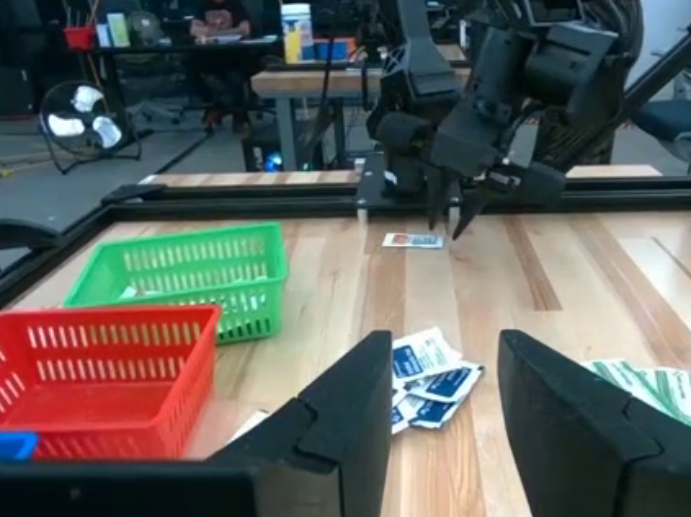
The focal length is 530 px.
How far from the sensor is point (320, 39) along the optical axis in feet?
6.65

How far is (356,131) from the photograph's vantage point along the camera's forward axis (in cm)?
315.3

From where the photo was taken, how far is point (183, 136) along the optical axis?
168.78 inches

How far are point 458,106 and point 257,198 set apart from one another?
1.051ft

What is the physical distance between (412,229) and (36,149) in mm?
4456

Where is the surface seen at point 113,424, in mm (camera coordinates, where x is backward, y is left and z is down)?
(-274, 114, 83)

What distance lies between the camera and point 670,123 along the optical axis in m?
2.31

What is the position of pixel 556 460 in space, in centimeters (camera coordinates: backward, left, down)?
(-7.4, -3.1, 3.0)

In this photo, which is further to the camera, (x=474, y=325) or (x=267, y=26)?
(x=267, y=26)

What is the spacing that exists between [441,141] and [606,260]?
0.693ft

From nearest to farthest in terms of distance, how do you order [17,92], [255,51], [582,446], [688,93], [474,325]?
[582,446]
[474,325]
[688,93]
[255,51]
[17,92]

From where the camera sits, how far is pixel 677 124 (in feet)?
7.51

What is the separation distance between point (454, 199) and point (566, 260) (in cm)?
15.4

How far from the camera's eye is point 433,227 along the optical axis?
1.947 ft

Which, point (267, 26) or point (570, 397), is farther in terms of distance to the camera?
point (267, 26)

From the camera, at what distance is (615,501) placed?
5.8 cm

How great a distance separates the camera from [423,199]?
24.53 inches

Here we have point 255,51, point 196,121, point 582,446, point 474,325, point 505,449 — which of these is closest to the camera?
point 582,446

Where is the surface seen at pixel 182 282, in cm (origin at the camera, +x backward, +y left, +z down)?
(-49.1, 14.4, 2.2)

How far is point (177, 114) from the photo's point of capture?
4304 millimetres

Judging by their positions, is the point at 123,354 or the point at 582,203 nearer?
the point at 123,354

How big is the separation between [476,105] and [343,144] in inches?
99.46

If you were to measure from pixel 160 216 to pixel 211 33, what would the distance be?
3439 mm
